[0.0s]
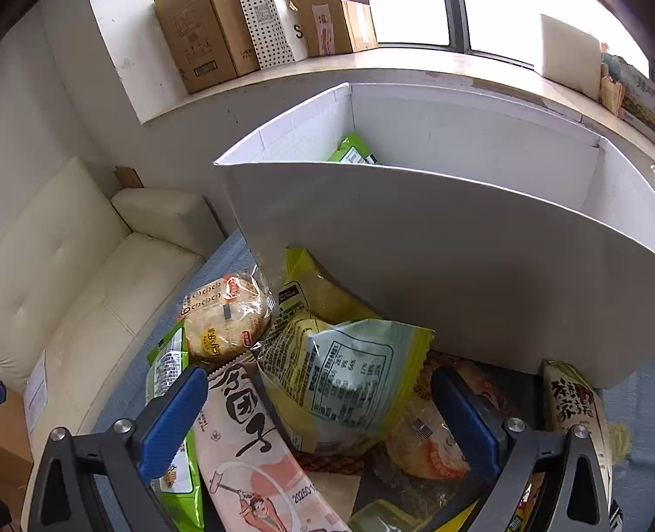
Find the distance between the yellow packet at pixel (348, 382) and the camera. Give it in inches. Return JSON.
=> {"estimate_in": 3}
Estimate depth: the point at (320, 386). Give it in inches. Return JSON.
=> {"estimate_in": 4}
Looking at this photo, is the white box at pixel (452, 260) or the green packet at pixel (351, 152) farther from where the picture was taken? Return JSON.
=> {"estimate": "green packet"}
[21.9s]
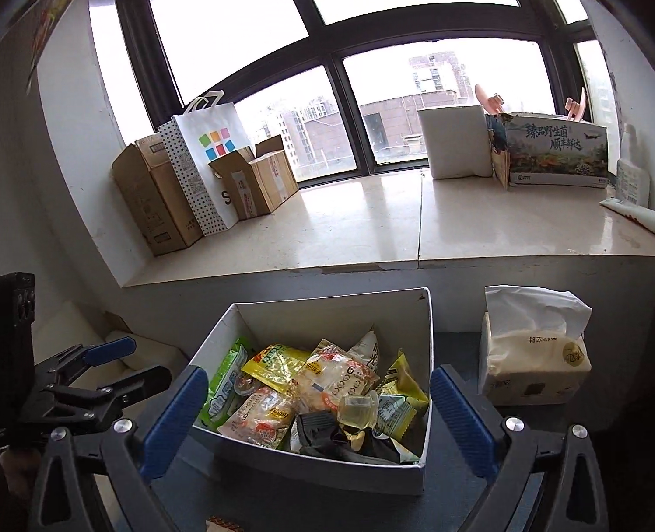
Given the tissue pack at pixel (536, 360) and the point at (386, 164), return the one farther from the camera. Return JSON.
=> {"estimate": "point at (386, 164)"}
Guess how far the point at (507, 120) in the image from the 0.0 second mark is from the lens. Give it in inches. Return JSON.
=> {"estimate_in": 7}
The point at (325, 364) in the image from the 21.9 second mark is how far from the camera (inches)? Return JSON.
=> {"estimate_in": 11}
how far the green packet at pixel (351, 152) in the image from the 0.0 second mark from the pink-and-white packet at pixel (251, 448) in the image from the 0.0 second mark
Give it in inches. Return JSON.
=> {"estimate_in": 10}
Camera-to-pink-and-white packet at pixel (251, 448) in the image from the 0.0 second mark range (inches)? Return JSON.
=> {"estimate_in": 5}
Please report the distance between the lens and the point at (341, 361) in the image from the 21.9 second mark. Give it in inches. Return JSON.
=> {"estimate_in": 12}
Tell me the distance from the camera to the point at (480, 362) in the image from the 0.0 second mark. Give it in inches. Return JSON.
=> {"estimate_in": 6}
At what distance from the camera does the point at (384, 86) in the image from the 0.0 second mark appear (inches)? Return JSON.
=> {"estimate_in": 9}
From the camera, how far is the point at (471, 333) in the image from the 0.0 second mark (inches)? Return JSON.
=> {"estimate_in": 5}
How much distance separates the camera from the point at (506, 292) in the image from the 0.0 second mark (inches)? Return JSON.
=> {"estimate_in": 4}
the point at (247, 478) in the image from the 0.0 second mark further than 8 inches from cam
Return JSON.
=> {"estimate": false}
